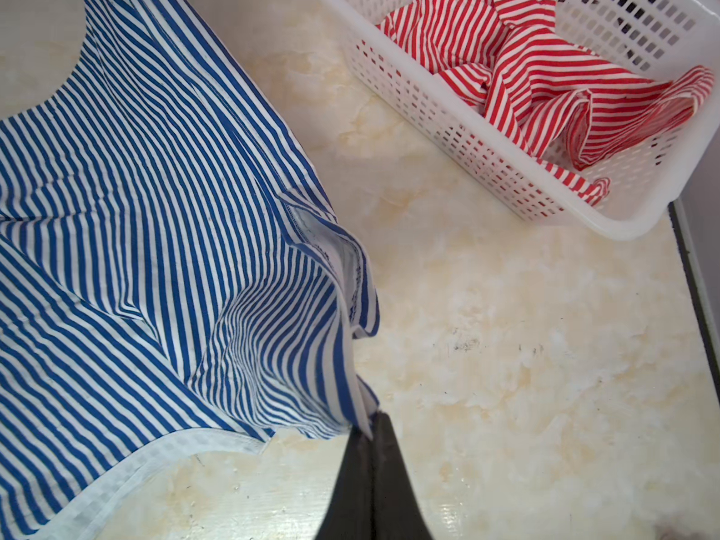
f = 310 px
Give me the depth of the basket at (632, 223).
0.218 m
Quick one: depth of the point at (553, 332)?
0.309 m
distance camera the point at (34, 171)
0.310 m
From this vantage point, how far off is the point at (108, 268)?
0.292 m
